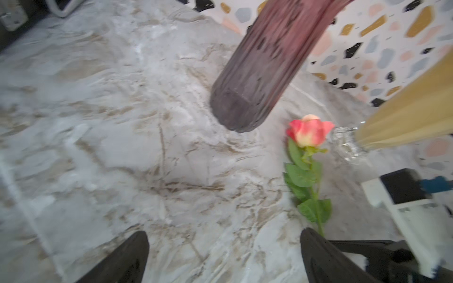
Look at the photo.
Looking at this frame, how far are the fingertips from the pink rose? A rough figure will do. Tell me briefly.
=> 10 in.
